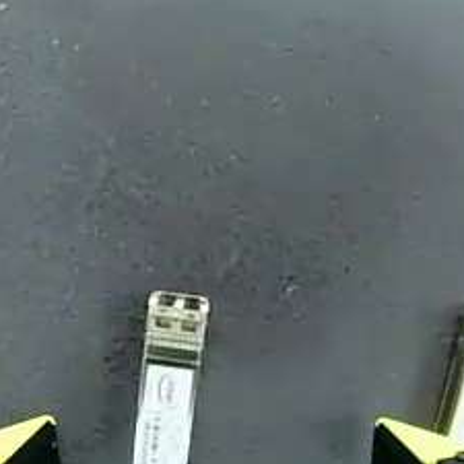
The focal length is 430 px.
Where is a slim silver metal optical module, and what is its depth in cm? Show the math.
Pixel: (178, 318)
Opposite edges: (140, 396), (193, 402)
Size in pixels = √((193 - 140)² + (402 - 396)²) = 53 px
Physical size ≈ 1.3 cm
Depth = focal length · physical size / size in pixels = 430 · 1.3 / 53 = 10.5 cm
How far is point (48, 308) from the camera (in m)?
0.106
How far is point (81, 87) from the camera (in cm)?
10.9
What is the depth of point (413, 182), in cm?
11.0
